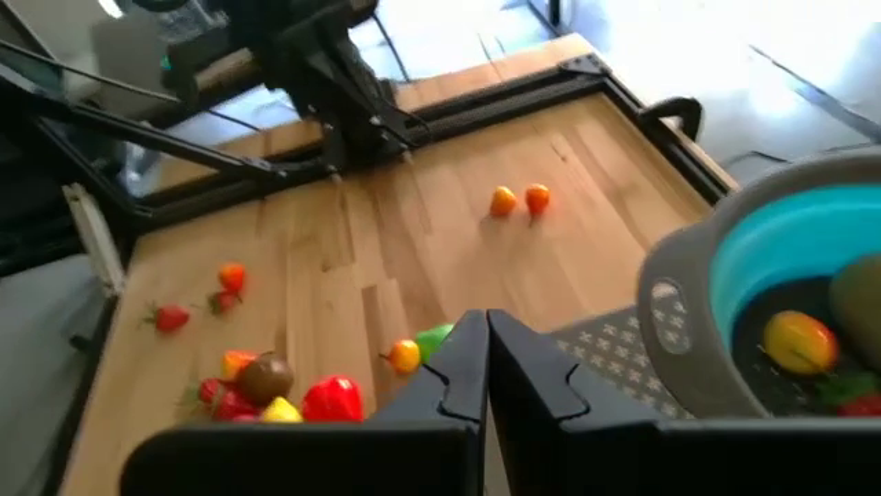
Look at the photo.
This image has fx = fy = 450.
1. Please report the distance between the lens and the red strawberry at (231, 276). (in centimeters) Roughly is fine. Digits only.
53
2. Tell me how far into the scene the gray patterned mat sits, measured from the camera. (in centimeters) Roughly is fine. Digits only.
28
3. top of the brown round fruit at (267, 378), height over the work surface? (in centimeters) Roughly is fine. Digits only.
3
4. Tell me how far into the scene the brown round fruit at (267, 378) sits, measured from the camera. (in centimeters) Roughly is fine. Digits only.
43
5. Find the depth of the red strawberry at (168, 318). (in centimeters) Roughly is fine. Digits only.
51
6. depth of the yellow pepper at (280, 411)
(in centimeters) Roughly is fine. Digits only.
40
